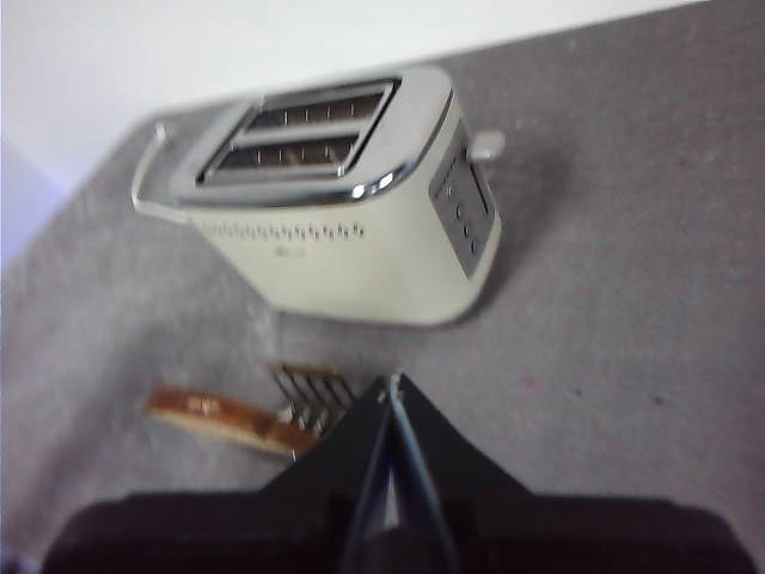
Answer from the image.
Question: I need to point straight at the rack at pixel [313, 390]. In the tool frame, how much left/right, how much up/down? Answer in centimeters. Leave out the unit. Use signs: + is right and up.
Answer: -6.9, -18.7

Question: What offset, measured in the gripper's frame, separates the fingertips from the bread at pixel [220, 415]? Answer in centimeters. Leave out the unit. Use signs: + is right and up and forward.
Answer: -10.7, -12.6, +18.1

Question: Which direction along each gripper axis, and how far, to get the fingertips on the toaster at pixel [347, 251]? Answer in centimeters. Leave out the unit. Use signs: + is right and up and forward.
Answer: -3.4, -5.2, +28.7

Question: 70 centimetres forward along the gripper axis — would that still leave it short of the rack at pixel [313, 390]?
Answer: No

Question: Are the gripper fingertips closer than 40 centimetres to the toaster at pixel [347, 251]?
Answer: Yes

